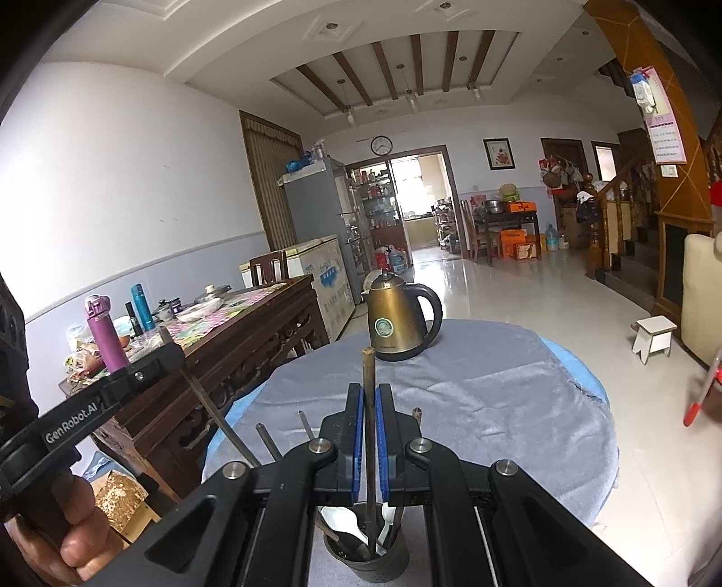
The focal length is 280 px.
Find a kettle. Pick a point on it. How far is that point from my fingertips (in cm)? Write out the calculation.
Where the fingertips would meet: at (368, 395), depth ≈ 12.9 cm
Kettle: at (397, 324), depth ≈ 70.5 cm
Ahead = object depth - fingertip depth = 70.5 - 12.9 = 57.6 cm
Right of the fingertips ≈ 7.9 cm
Down from the fingertips ≈ -2.1 cm
Total distance = √(ahead² + right² + down²) = √(57.6² + 7.9² + (-2.1)²) = 58.2 cm
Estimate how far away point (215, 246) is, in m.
1.89
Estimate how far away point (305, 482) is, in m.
0.06
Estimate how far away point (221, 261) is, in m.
1.96
